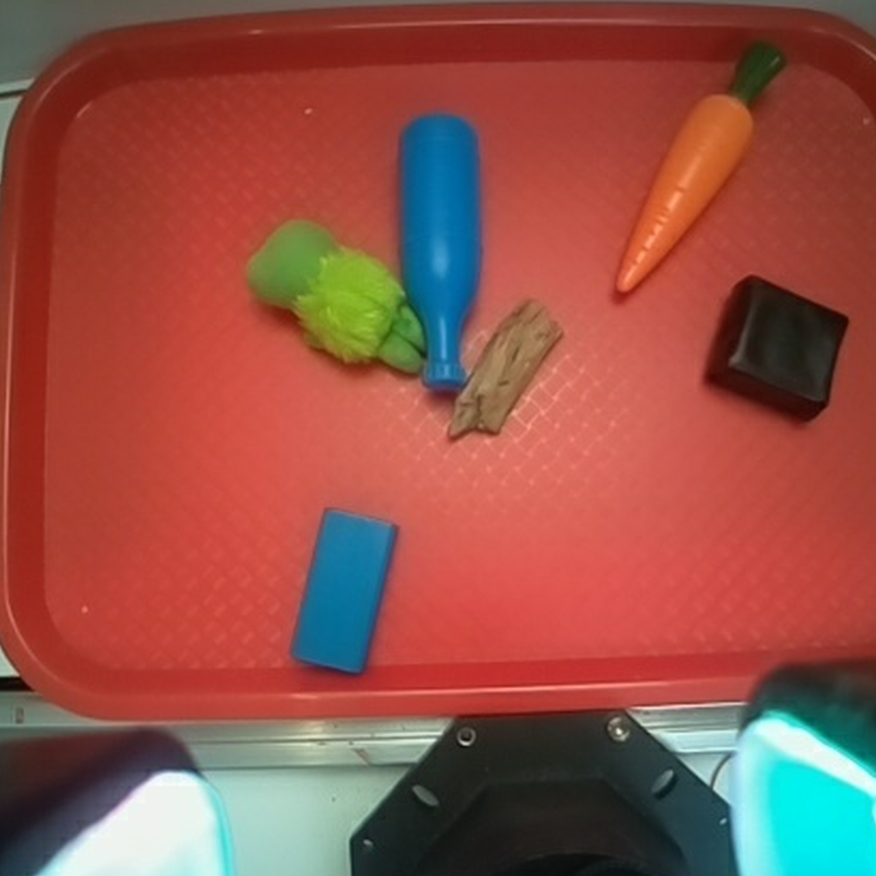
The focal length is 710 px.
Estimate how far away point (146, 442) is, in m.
0.281
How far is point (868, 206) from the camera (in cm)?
29.8
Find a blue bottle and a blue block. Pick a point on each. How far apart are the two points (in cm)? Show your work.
Blue bottle: at (442, 236), depth ≈ 26.7 cm
Blue block: at (345, 592), depth ≈ 26.5 cm
Offset in the image plane ≈ 14.0 cm
Depth offset = 26.7 - 26.5 = 0.2 cm
Distance = √(offset in the image plane² + depth offset²) = √(14.0² + 0.2²) = 14.0 cm
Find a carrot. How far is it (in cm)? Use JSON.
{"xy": [692, 174], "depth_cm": 27.9}
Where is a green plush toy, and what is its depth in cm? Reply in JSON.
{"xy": [335, 298], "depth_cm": 25.8}
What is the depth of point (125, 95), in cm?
29.3
